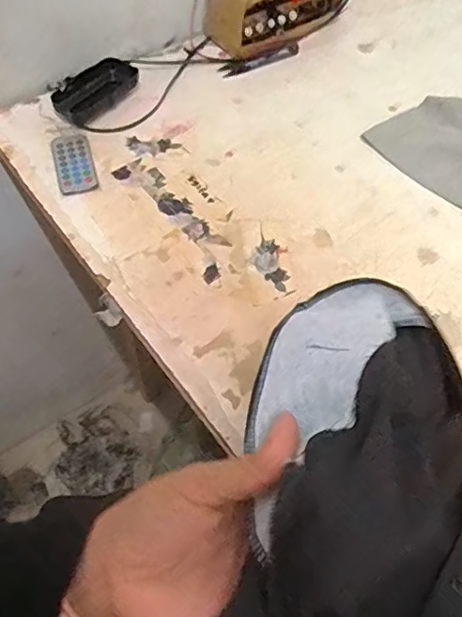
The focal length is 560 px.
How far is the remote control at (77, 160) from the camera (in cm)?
61.9
